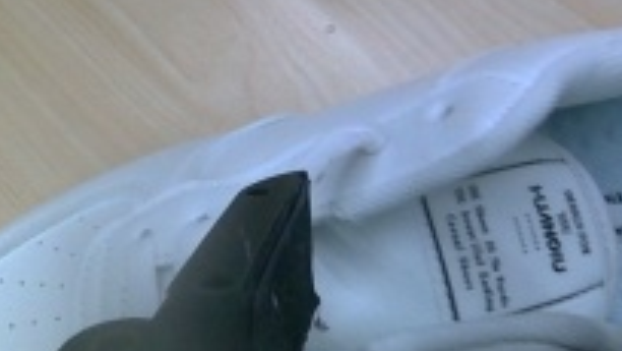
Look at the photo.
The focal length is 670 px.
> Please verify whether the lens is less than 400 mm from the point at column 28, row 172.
Yes
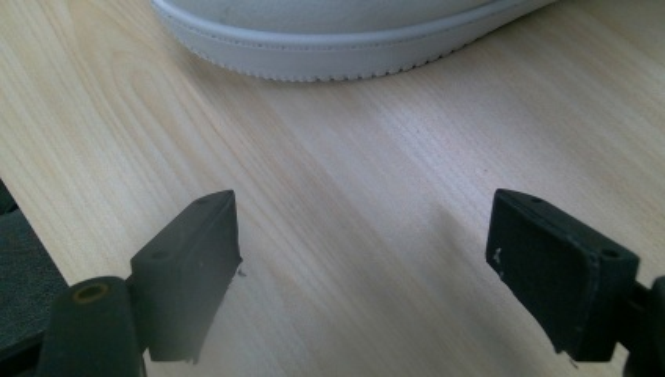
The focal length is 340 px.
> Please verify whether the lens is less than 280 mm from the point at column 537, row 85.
Yes
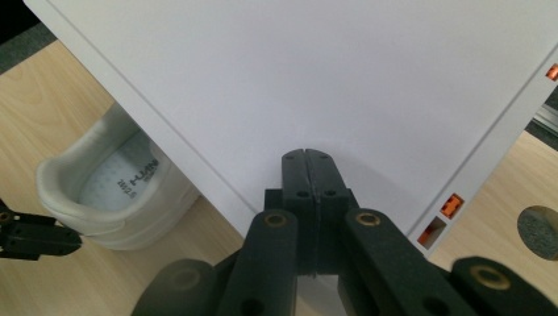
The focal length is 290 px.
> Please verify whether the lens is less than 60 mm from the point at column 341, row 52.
No
